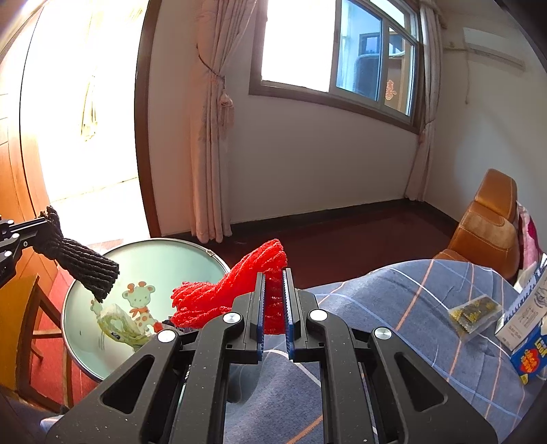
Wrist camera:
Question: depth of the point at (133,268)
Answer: Roughly 27 centimeters.

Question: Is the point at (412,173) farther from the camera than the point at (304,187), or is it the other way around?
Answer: The point at (412,173) is the more distant one.

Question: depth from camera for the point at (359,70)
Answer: 118 centimeters or so.

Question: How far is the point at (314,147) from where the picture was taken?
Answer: 126 centimeters or so.

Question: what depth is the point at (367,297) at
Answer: 20 centimeters.

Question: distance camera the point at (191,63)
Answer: That's 69 centimeters.

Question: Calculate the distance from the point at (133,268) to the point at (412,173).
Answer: roughly 248 centimeters

